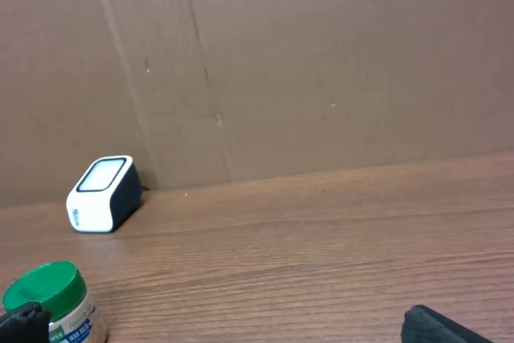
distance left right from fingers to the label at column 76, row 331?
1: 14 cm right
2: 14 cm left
2: 14 cm left
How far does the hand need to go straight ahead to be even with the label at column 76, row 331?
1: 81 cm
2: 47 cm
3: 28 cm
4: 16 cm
4: 16 cm
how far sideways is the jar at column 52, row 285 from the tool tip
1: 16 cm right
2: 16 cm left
2: 16 cm left
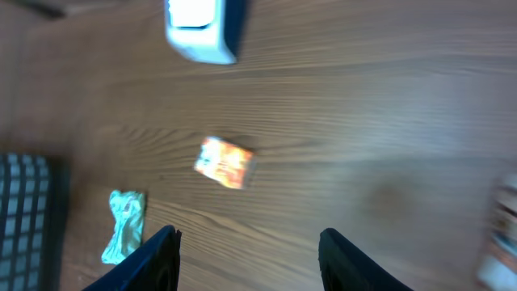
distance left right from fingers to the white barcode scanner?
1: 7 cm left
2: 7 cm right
1: 7 cm left
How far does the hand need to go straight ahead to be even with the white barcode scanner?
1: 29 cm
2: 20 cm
1: 29 cm
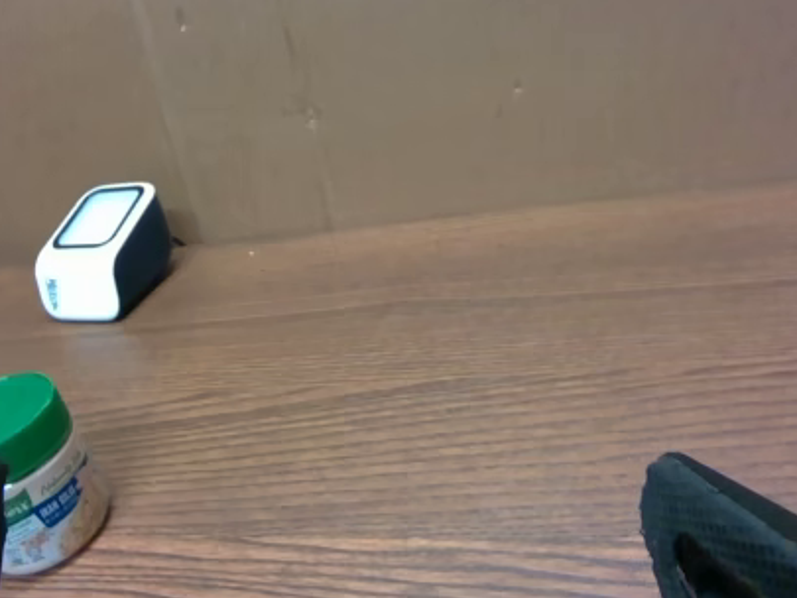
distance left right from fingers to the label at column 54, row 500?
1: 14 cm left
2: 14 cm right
1: 14 cm left
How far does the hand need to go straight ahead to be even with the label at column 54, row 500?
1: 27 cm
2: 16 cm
2: 16 cm
